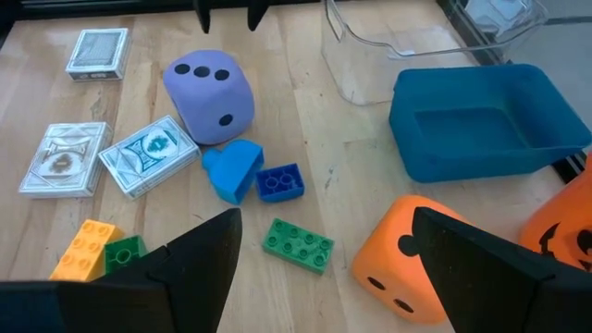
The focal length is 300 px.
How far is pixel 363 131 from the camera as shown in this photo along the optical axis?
0.385m

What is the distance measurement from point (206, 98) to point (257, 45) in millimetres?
204

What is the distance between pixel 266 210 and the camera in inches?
12.75

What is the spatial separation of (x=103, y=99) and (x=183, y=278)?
1.401 ft

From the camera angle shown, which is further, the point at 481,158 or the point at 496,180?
the point at 496,180

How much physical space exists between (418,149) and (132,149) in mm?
315

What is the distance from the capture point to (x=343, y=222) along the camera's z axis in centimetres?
32.0

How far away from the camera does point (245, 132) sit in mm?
379

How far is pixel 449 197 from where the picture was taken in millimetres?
340

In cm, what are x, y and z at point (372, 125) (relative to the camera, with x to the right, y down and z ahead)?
(9.8, -5.7, 39.2)

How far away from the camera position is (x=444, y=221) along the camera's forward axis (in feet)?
0.293

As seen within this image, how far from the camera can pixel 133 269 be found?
0.062 metres

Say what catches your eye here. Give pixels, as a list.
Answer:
- clear bin (407,38)

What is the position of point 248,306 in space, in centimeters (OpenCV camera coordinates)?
(-4.5, 12.7, 27.4)

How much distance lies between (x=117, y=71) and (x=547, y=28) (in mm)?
2647

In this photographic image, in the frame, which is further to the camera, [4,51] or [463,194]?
[4,51]

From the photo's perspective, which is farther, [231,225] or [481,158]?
[481,158]

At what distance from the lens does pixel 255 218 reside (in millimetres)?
319
